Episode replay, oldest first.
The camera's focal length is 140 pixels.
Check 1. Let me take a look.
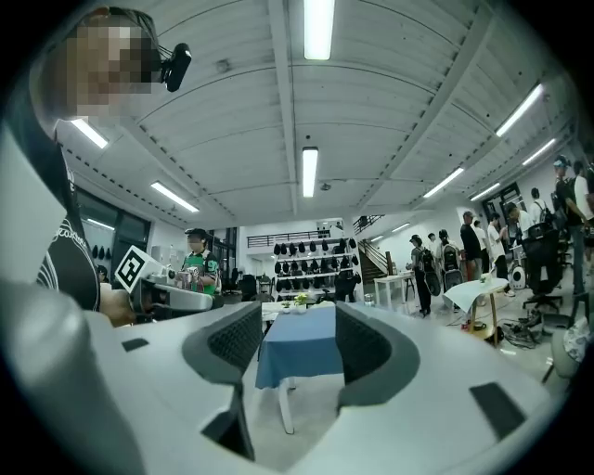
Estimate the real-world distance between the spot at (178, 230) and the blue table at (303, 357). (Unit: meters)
Around 5.17 m
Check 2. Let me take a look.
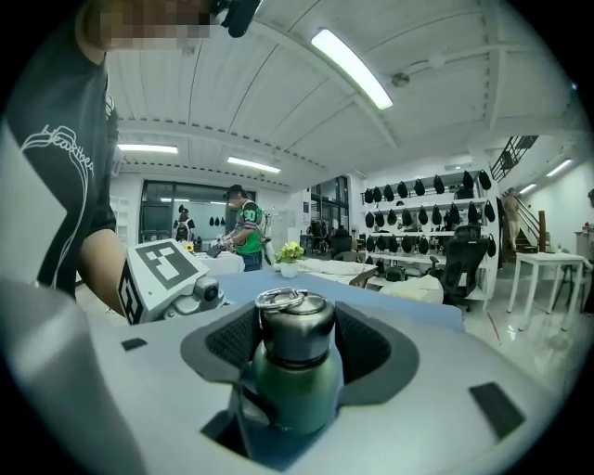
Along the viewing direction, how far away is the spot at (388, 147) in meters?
Around 2.38 m
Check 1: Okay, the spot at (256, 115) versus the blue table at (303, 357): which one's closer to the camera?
The blue table at (303, 357)
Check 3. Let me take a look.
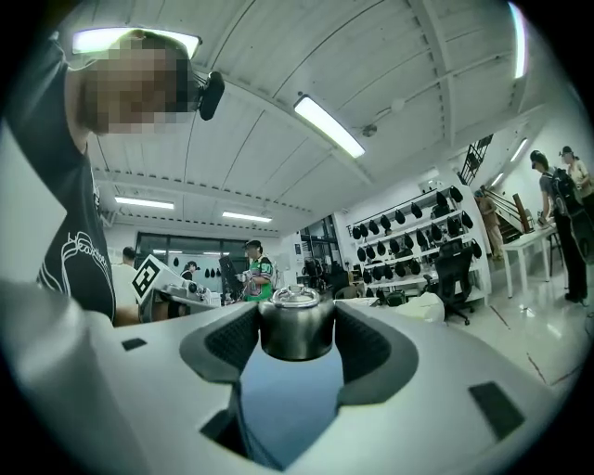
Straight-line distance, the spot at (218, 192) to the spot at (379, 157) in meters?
Around 3.23 m
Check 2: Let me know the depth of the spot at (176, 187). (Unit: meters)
Around 3.29 m
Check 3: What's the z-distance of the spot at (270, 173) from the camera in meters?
Around 2.42 m
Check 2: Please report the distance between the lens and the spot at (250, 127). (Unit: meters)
Around 2.04 m
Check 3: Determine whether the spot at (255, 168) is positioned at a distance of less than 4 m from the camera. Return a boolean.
True
